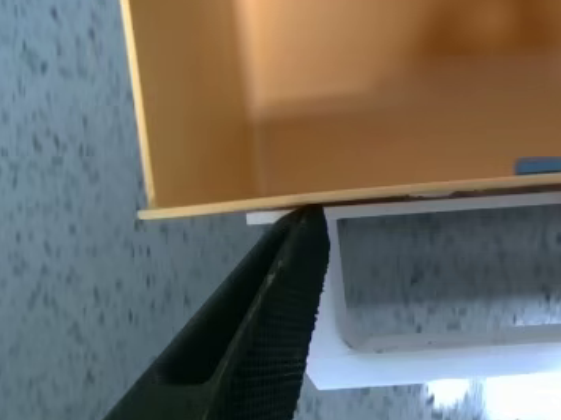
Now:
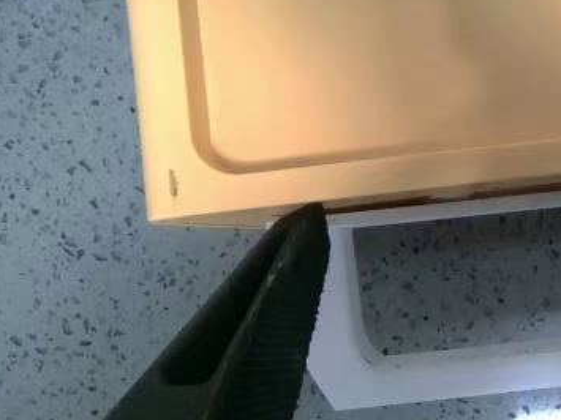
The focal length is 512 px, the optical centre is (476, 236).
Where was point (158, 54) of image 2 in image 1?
out of view
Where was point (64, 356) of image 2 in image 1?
[36, 172]
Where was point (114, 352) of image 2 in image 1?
[87, 170]
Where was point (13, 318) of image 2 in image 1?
out of view
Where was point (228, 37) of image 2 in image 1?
out of view
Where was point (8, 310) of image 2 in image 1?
out of view
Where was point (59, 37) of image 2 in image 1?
out of view
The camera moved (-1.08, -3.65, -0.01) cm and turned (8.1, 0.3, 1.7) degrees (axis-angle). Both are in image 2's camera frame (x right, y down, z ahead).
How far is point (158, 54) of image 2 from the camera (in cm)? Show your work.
In image 1: out of view, so can't triangulate
Depth by eye: about 11.3 cm
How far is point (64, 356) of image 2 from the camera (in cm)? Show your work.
In image 1: (36, 172)
Lens distortion: too large to triangulate
Depth by eye: about 18.6 cm
